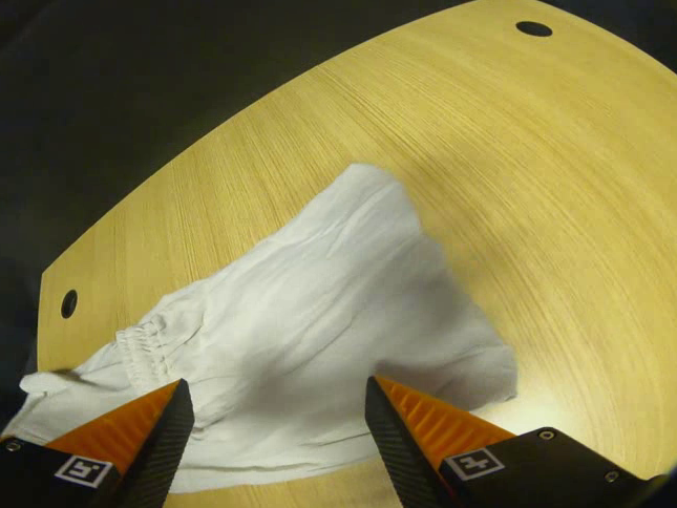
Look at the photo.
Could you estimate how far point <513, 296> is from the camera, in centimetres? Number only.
22.3
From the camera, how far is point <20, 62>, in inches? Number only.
6.9
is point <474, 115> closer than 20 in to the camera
Yes
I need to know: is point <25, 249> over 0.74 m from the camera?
No
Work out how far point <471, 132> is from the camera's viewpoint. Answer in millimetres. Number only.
288
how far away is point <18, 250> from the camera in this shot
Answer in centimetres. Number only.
40.8
